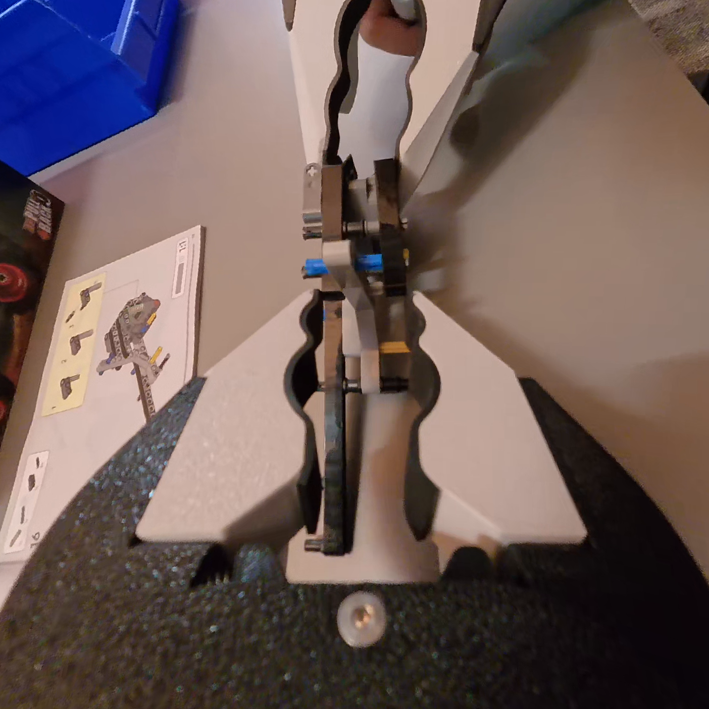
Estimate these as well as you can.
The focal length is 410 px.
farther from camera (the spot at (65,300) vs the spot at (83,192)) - the spot at (83,192)
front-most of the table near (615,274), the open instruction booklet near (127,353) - the table
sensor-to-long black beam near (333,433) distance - 17.1 cm
